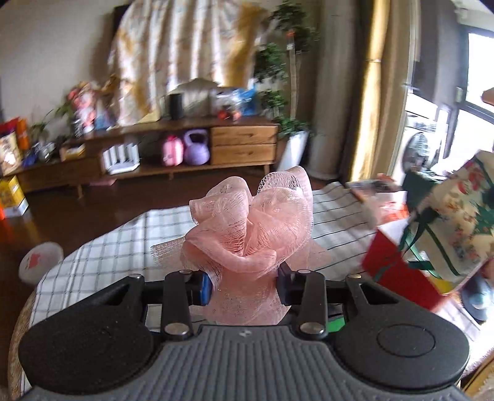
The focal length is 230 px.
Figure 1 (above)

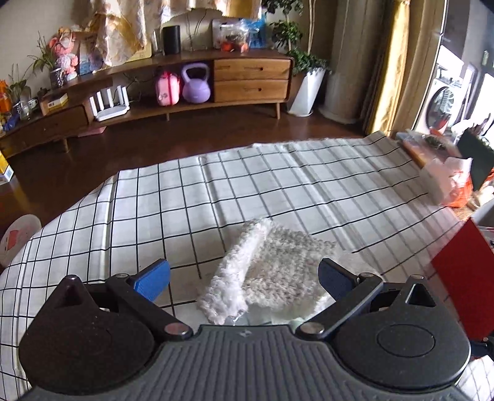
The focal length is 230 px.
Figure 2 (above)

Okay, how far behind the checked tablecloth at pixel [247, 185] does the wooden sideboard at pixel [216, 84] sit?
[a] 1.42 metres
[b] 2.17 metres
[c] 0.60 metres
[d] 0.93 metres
d
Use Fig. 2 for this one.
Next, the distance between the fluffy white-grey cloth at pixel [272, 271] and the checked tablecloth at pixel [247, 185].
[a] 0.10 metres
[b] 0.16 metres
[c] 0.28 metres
b
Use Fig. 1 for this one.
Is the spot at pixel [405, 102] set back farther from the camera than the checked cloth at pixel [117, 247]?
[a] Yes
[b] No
a
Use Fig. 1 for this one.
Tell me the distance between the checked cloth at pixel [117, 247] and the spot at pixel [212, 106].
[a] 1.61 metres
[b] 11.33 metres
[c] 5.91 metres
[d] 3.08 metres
a
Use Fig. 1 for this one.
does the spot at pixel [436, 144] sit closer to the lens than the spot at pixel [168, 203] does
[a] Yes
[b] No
b
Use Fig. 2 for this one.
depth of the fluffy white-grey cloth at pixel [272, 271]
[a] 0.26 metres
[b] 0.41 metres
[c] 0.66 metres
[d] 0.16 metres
a
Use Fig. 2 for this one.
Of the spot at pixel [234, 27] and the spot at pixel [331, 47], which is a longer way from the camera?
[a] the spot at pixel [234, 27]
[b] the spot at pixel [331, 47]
b
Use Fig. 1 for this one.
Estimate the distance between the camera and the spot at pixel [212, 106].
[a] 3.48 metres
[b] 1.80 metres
b
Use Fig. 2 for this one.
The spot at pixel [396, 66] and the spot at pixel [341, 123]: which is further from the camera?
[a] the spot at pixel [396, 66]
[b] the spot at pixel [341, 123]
b
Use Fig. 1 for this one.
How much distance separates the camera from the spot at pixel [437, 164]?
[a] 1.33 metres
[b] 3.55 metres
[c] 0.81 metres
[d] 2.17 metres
d
